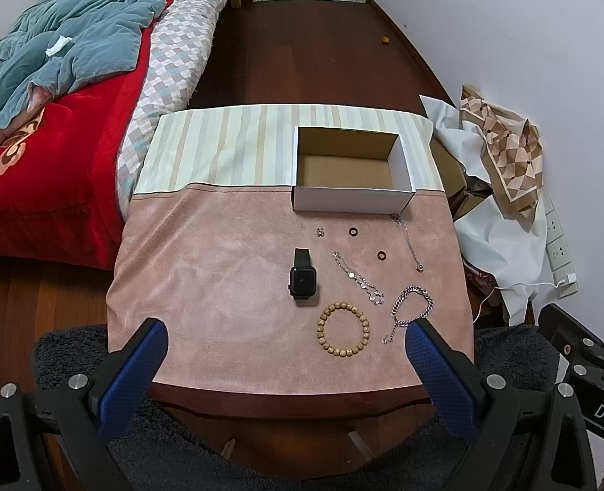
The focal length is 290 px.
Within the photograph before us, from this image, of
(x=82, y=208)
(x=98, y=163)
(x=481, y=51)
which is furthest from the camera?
(x=481, y=51)

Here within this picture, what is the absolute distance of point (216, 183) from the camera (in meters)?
0.469

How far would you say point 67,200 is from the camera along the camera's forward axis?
43.7 cm

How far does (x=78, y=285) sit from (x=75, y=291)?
0.029 metres

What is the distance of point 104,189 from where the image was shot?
44.0cm

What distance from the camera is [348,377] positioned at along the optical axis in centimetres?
36.7

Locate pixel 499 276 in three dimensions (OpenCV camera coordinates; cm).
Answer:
(57.6, 9.4, 69.8)

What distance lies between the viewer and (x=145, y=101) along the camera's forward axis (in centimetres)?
52.0

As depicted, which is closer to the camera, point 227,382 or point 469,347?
point 227,382

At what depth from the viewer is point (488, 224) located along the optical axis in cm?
79.4

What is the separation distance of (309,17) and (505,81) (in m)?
1.488

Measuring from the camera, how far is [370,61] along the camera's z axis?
1366mm

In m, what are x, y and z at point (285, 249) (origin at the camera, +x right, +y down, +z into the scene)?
(-0.024, 0.006, 0.435)

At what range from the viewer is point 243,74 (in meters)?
1.262

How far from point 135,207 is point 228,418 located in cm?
38.1

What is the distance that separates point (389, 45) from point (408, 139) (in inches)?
57.34

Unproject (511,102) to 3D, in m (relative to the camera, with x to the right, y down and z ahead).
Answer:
(0.779, -0.509, 0.755)

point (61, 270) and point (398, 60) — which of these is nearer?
point (61, 270)

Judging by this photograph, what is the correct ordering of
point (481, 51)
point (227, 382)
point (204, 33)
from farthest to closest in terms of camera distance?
point (481, 51), point (204, 33), point (227, 382)

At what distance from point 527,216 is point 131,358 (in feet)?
3.270

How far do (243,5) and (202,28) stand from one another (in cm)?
153.6

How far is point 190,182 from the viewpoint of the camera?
0.469 meters

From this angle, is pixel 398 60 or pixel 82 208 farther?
pixel 398 60
